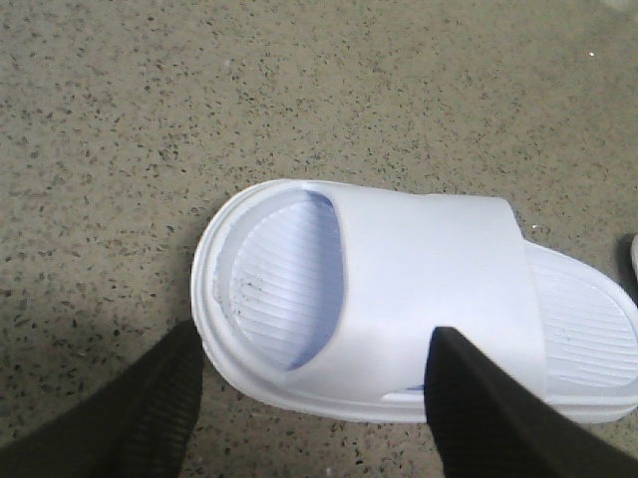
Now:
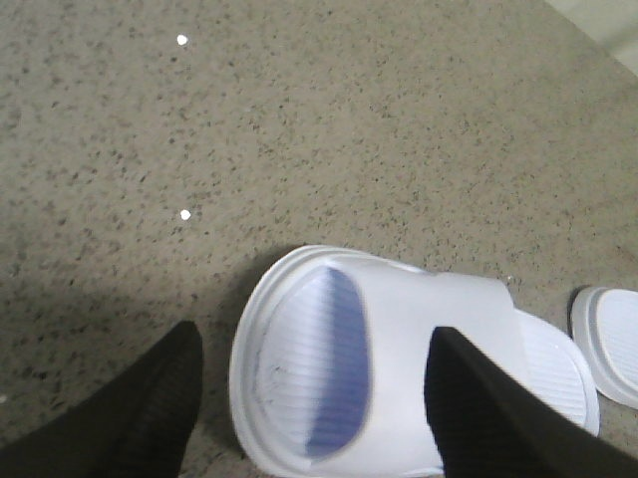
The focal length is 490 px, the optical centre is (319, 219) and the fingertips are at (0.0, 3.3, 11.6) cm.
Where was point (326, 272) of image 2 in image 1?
[307, 199]
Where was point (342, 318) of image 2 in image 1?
[325, 243]
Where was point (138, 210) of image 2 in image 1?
[111, 147]
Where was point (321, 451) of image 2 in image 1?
[296, 365]
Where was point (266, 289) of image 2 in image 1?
[233, 205]
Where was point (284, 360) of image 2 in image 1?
[257, 278]
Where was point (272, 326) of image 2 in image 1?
[240, 241]
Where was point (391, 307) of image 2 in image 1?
[368, 219]
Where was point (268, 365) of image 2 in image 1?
[236, 278]
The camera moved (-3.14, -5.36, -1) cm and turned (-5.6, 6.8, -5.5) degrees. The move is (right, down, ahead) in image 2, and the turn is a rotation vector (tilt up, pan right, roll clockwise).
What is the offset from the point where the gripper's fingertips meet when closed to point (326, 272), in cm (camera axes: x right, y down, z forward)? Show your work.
In image 1: (307, 199)
Lens distortion: small
Without the rotation = (307, 199) rotated by (5.6, -6.8, 5.5) degrees = (252, 146)
Shift in y = 146 − 272 = -126 px
Pixels from centre = 146 − 219 = -73 px
Depth = (focal length × move down − pixels from centre × move ahead) / shift = (490 × (-5.36) − (-73) × (-1)) / (-126) = (-2626.4 − 73) / (-126) = -2699.4 / (-126) = 21.4 cm
Right of the camera = (x − centre x) × depth / focal length = (326 − 319) × 21.4 / 490 = 0.3 cm
Down from the camera = (y − centre y) × depth / focal length = (272 − 219) × 21.4 / 490 = 2.3 cm
From the fingertips = (right, down, depth) − fingertips = (0.3, 2.3, 21.4) − (0.0, 3.3, 11.6) = (0.3, -1.0, 9.8) cm
Between the fingers? no
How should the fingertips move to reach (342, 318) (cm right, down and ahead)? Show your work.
In image 1: (325, 243)
Lens distortion: small
Without the rotation = (325, 243) rotated by (5.6, -6.8, 5.5) degrees = (267, 193)
Shift in y = 193 − 318 = -125 px
Pixels from centre = 193 − 219 = -26 px
Depth = (focal length × move down − pixels from centre × move ahead) / shift = (490 × (-5.36) − (-26) × (-1)) / (-125) = (-2626.4 − 26) / (-125) = -2652.4 / (-125) = 21.2 cm
Right of the camera = (x − centre x) × depth / focal length = (342 − 319) × 21.2 / 490 = 1.0 cm
Down from the camera = (y − centre y) × depth / focal length = (318 − 219) × 21.2 / 490 = 4.3 cm
From the fingertips = (right, down, depth) − fingertips = (1.0, 4.3, 21.2) − (0.0, 3.3, 11.6) = (1.0, 1.0, 9.6) cm
Between the fingers? no
